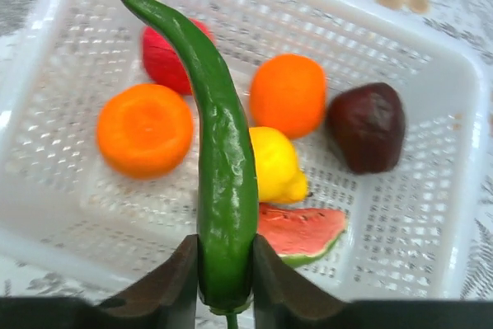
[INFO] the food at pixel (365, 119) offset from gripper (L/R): right by 11.9 cm
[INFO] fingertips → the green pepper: 3.0 cm
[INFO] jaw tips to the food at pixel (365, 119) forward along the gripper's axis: 15.3 cm
